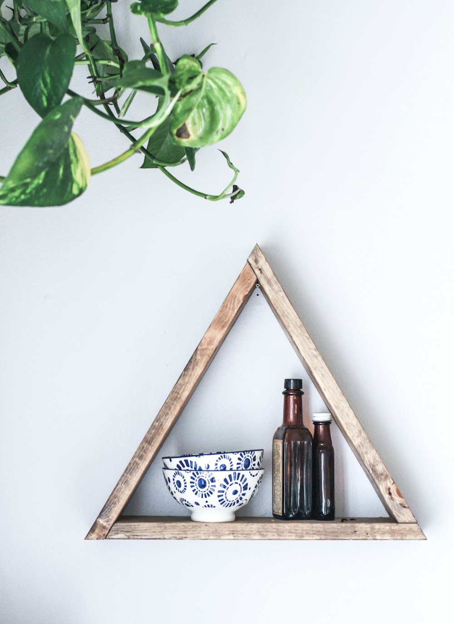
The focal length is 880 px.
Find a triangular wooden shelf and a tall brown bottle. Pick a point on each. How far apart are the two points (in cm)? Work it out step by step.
Triangular wooden shelf: pixel (328, 395), depth ≈ 103.1 cm
Tall brown bottle: pixel (293, 459), depth ≈ 103.8 cm
Offset across the image ≈ 8.7 cm
Depth offset = 103.8 - 103.1 = 0.7 cm
Straight-line distance = sqrt(offset across the image^2 + depth offset^2) = sqrt(8.7^2 + 0.7^2) = 8.7 cm
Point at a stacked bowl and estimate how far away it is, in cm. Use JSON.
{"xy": [214, 482], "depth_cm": 100.4}
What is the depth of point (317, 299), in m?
1.133
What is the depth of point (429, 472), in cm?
109.8
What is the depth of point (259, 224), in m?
1.145
